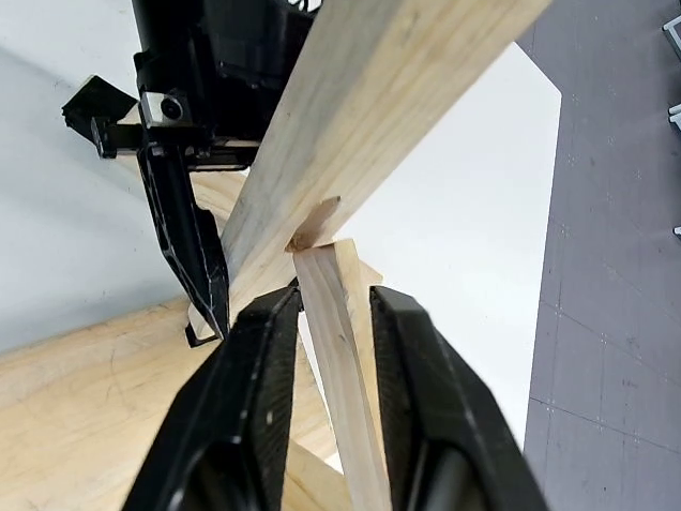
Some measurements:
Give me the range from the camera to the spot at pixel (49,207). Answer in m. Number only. 0.191
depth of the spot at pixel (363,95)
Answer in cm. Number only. 6.7
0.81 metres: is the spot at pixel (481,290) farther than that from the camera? no
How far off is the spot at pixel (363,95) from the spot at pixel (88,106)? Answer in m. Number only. 0.220
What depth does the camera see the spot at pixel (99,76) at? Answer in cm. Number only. 21.3
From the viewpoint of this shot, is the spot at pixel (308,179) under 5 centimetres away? no
